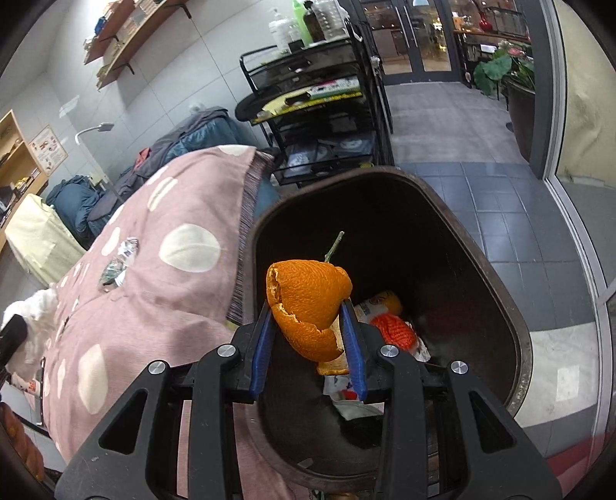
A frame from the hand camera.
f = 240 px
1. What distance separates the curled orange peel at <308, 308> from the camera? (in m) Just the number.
0.103
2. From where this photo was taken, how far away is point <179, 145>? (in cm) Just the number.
84.8
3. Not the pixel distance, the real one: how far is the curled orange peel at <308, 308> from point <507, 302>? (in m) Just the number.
0.148
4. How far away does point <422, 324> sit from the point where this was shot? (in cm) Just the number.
36.1
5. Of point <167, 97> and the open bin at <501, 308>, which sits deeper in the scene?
point <167, 97>
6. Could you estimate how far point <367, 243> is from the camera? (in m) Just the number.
0.347
